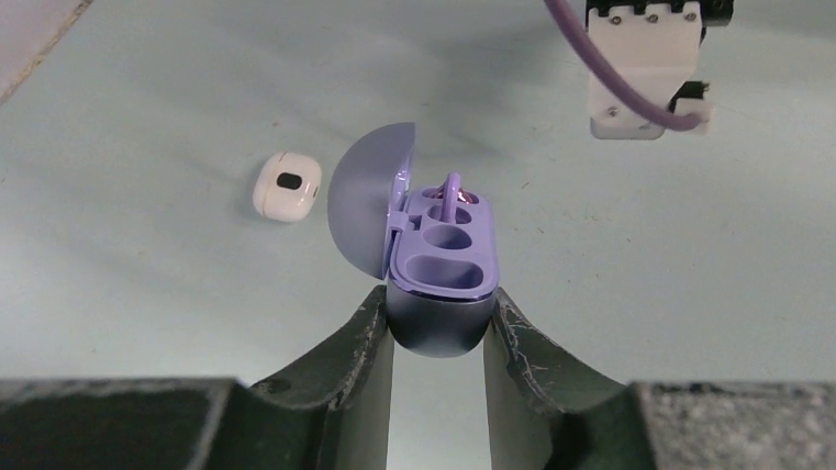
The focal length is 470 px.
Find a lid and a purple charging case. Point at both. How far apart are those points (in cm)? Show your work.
Lid: pixel (369, 182), depth ≈ 11.3 cm
Purple charging case: pixel (421, 248), depth ≈ 11.8 cm
Offset across the image ≈ 2.0 cm
Depth offset = 11.8 - 11.3 = 0.5 cm
Straight-line distance = √(offset across the image² + depth offset²) = √(2.0² + 0.5²) = 2.1 cm
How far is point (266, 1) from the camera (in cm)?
44.2
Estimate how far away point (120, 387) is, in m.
0.033
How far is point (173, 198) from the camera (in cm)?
37.8
